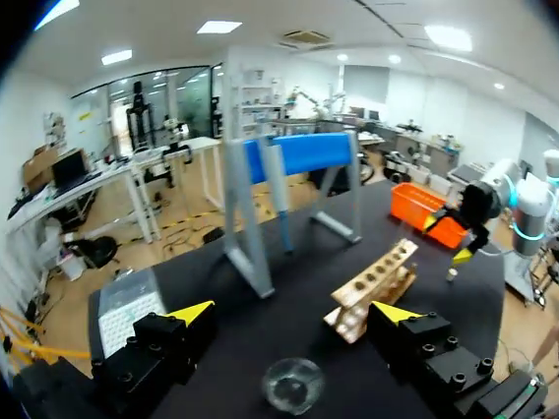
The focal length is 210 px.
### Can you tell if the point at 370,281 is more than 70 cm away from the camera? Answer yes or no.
no

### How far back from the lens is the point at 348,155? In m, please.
approximately 0.44 m

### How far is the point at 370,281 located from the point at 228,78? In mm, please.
approximately 4960 mm

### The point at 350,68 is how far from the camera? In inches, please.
approximately 195 in

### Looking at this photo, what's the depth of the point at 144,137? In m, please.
approximately 2.33 m

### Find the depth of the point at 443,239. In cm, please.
approximately 51 cm

